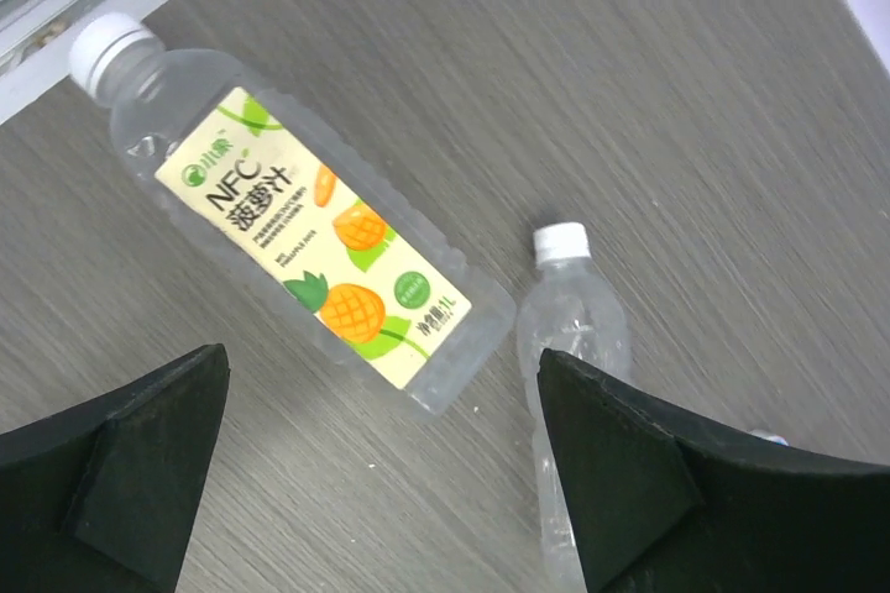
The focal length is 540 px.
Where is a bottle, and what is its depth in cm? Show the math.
Pixel: (268, 192)
Endpoints: (220, 266), (339, 139)
Size in pixels = √((339 - 220)² + (266 - 139)²) = 174 px
Real size ≈ 7.6 cm
Distance = focal length × real size / size in pixels = 540 × 7.6 / 174 = 23.6 cm
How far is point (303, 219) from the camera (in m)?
0.224
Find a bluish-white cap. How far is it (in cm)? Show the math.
Pixel: (559, 240)
Endpoints: (534, 247), (586, 237)
Size in pixels = √((586 - 534)² + (247 - 237)²) = 53 px
Real size ≈ 3.0 cm
Distance = focal length × real size / size in pixels = 540 × 3.0 / 53 = 30.6 cm
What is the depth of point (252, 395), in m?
0.300
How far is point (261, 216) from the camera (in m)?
0.220
